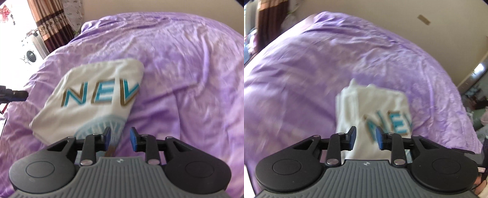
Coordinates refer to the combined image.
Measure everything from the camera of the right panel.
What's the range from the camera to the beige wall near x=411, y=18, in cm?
Looks like 136.0 centimeters.
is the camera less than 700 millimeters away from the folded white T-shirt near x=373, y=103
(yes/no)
yes
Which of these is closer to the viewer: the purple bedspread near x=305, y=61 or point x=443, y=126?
It's the purple bedspread near x=305, y=61.
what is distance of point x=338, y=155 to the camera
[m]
About 0.065 meters from the camera.
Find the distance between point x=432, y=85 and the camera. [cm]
Estimated at 65.0 centimeters.
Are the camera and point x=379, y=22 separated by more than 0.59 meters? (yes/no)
yes
